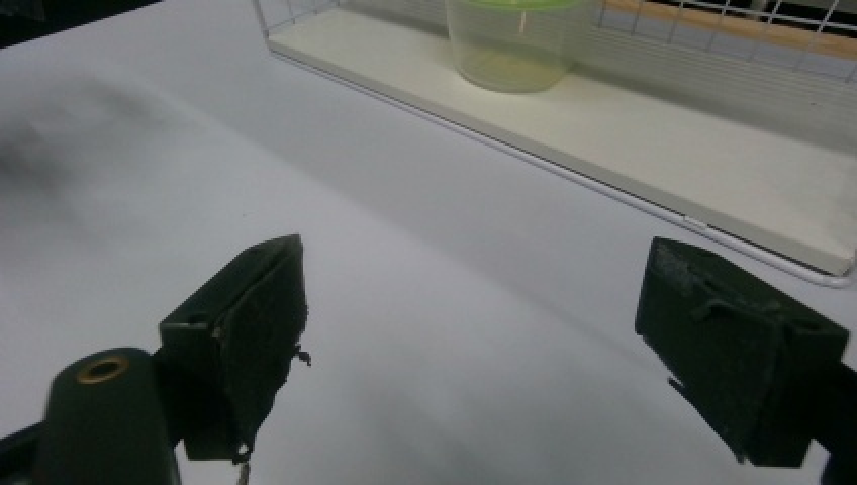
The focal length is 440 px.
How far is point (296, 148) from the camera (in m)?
0.27
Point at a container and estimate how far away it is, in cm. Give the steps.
Pixel: (512, 35)
Edges: (453, 46), (573, 46)
Apparent size = 573 - 453 = 120 px
Real size ~ 7.1 cm
Distance from the camera = focal length * real size / apparent size = 440 * 7.1 / 120 = 26.0 cm
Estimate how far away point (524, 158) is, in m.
0.25
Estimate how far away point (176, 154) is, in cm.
27.3
